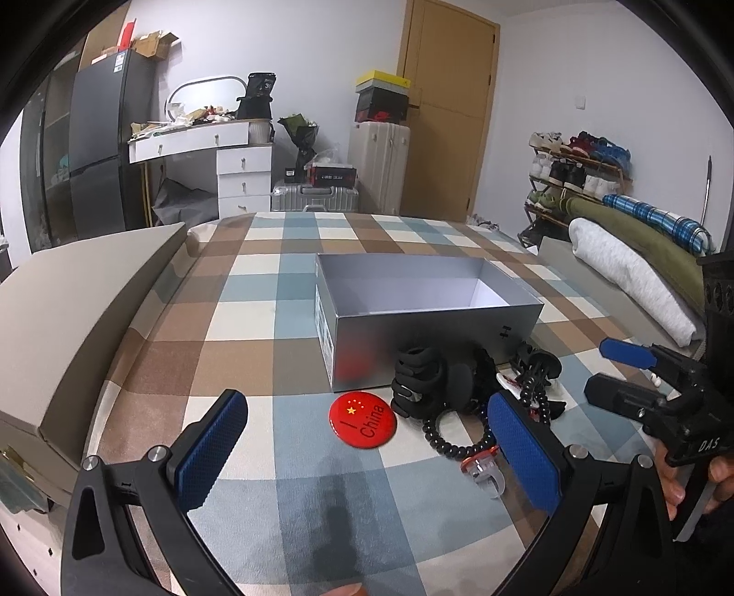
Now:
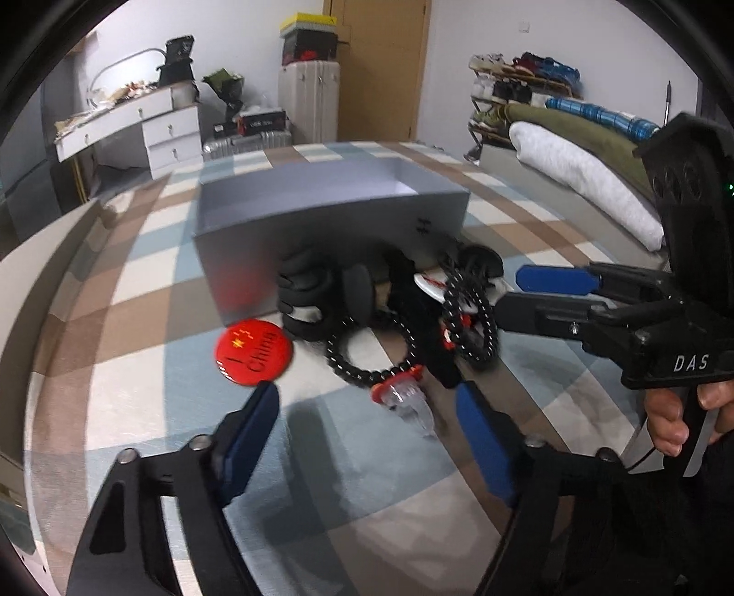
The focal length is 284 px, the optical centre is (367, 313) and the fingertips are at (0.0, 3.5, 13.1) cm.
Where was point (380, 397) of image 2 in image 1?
[466, 467]
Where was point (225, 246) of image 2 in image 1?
[355, 331]
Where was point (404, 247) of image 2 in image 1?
[487, 347]
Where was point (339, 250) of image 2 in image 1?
[442, 345]
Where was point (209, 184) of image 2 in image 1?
[322, 255]
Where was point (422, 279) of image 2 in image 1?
[502, 378]
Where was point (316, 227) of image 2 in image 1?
[429, 325]
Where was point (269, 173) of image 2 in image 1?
[372, 258]
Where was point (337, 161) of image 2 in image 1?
[426, 250]
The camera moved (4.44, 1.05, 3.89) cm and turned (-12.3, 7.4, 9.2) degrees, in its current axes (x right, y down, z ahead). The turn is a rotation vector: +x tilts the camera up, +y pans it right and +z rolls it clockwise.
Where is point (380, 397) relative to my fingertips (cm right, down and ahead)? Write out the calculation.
Match in image 1: (466, 467)
Lens distortion: too large to triangulate
Depth by eye ≈ 12.6 cm
Right of the camera = (x - centre x) · depth / focal length = (380 - 367) · 12.6 / 284 = 0.6 cm
Down from the camera = (y - centre y) · depth / focal length = (397 - 313) · 12.6 / 284 = 3.7 cm
Offset = (right, down, depth) - fingertips = (0.6, 3.7, 12.6) - (0.0, 3.5, 13.1) = (0.6, 0.2, -0.5) cm
Between the fingers? yes
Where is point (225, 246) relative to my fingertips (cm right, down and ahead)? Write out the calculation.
Match in image 1: (355, 331)
Lens distortion: too large to triangulate
Depth by eye ≈ 12.6 cm
Right of the camera ≈ -7.1 cm
Down from the camera ≈ -3.3 cm
Offset = (right, down, depth) - fingertips = (-7.1, -3.3, 12.6) - (0.0, 3.5, 13.1) = (-7.1, -6.8, -0.5) cm
Between the fingers? no
